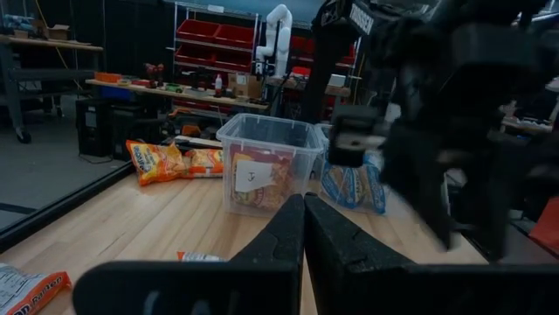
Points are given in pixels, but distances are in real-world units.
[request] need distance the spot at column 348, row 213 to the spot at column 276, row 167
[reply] approximately 21.1 centimetres
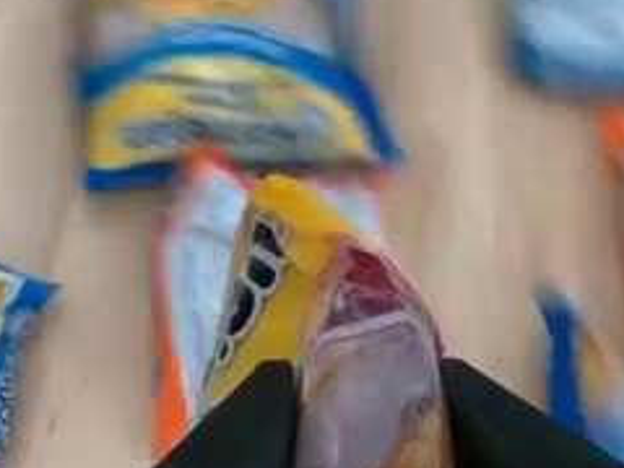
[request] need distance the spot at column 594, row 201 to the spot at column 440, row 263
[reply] approximately 10.0 centimetres
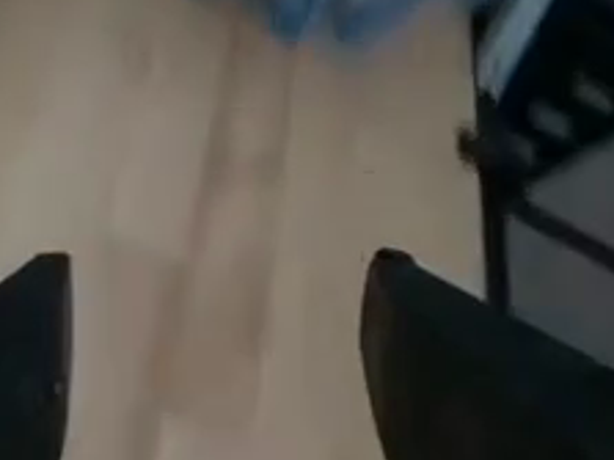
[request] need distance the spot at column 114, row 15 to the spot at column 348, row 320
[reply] approximately 21.5 centimetres
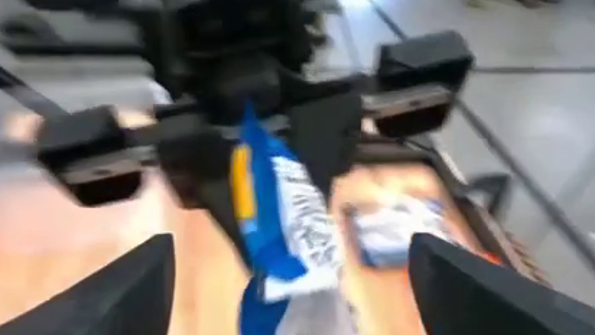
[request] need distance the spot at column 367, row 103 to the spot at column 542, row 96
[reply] approximately 316.5 centimetres
